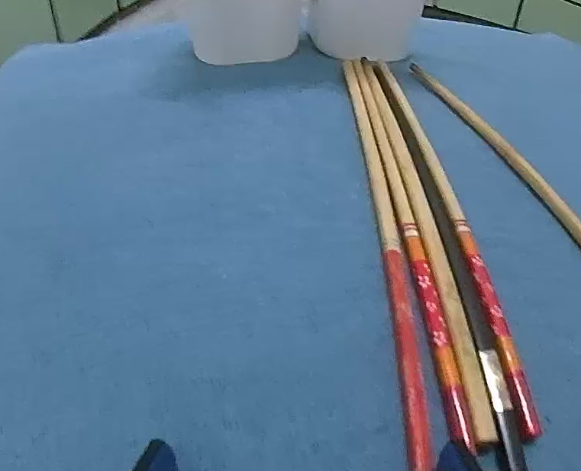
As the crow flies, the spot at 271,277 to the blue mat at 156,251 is 4.4 centimeters.
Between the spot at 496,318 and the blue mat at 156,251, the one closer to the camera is the spot at 496,318.
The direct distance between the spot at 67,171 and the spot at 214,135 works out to 7.1 centimeters.
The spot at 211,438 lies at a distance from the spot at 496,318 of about 9.5 centimeters.
